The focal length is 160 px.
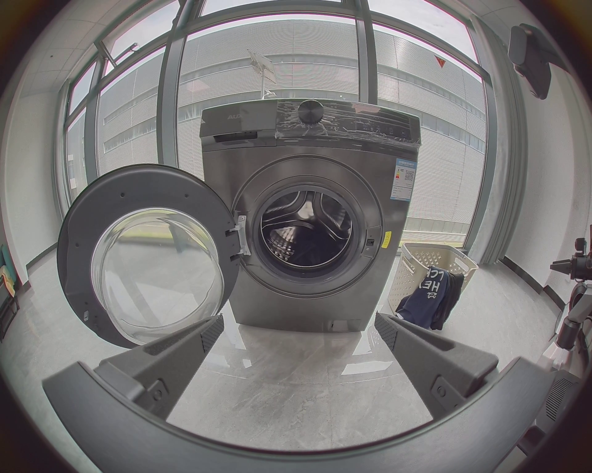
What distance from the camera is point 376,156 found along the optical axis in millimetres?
346

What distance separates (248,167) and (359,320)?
2.246 feet

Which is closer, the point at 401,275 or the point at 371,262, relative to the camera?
the point at 371,262

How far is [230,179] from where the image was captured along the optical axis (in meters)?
0.40

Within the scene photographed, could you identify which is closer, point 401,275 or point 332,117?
point 332,117

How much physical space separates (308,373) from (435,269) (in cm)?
62.2

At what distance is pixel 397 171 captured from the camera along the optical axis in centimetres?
35.4

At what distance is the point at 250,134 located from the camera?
1.121 ft

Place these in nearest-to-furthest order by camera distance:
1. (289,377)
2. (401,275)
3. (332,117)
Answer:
(332,117), (289,377), (401,275)

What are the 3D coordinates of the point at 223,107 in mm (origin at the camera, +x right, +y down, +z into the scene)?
(-184, -329, 319)

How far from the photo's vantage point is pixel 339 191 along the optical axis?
1.308ft

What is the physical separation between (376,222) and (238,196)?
39.5 cm

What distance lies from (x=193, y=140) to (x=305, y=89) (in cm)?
92.6

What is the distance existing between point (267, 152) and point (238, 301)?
0.54m

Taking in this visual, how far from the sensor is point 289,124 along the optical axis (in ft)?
1.07

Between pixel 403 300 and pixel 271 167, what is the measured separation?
2.438 feet

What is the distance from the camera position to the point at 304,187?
1.297 ft

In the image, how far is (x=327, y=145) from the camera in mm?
346

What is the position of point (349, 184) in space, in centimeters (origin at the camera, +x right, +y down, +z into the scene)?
(13.8, -13.3, 38.8)

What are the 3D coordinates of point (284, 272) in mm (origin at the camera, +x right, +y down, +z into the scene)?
(-39, 122, 522)

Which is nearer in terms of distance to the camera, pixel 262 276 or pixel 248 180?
pixel 248 180

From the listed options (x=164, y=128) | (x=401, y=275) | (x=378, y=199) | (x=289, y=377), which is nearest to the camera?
(x=378, y=199)

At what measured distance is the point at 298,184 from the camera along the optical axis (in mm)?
397
